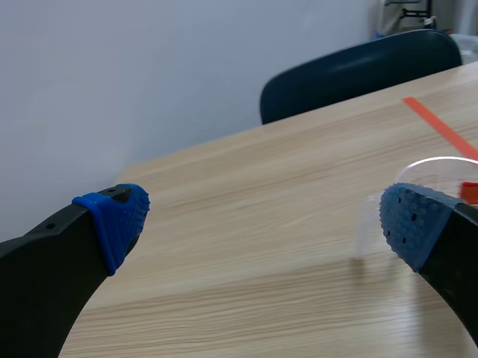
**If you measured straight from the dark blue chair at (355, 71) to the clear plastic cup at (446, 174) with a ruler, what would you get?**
42.0 cm

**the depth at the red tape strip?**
43.8 cm

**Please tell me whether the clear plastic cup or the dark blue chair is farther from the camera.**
The dark blue chair

